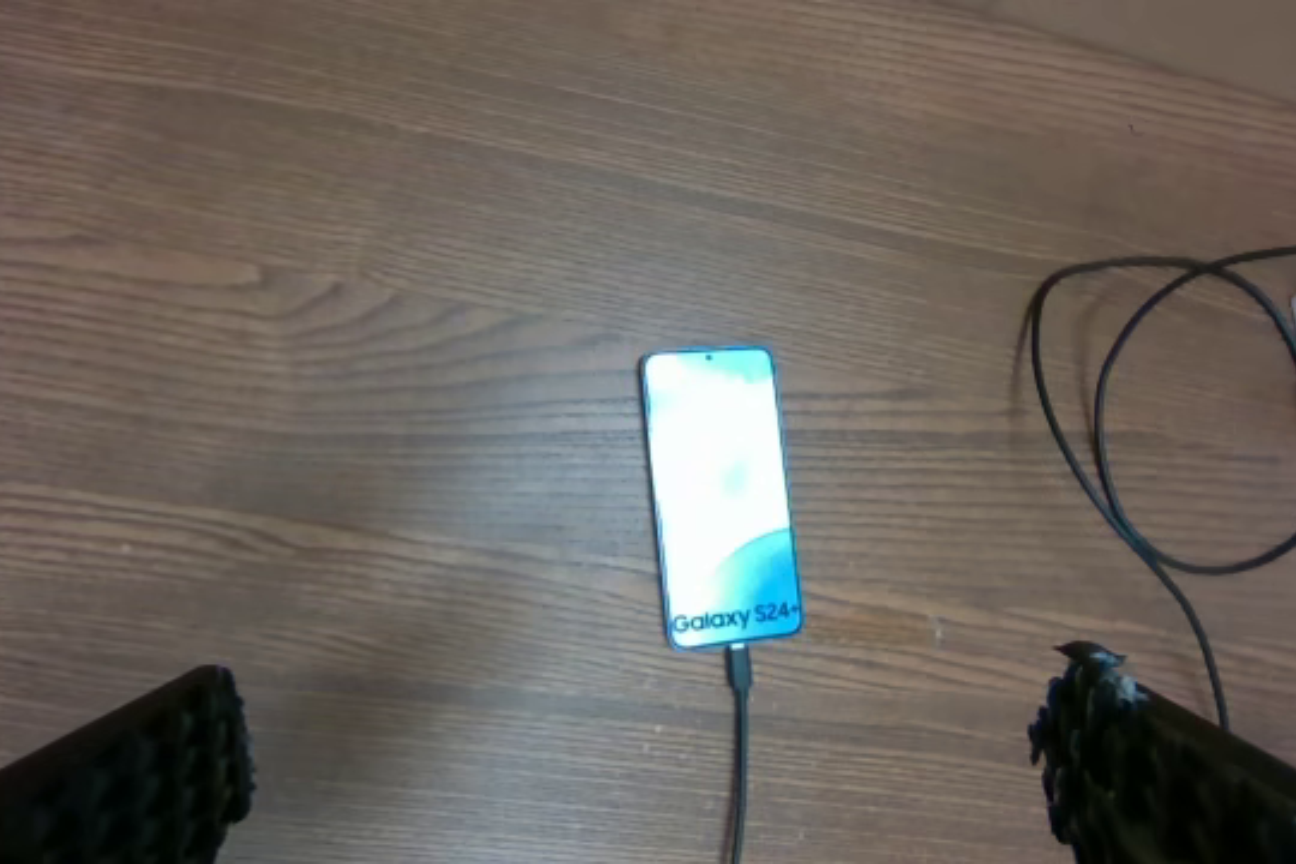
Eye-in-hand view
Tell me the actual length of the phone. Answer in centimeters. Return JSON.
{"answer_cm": 15.7}
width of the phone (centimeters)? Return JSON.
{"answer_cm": 7.6}
